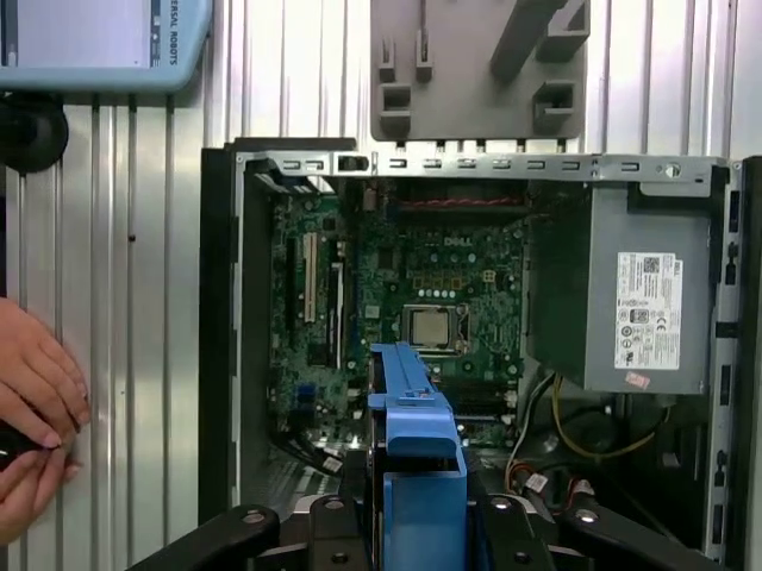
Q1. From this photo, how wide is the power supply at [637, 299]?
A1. Best guess: 0.166 m.

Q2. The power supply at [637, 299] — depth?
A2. Around 0.314 m.

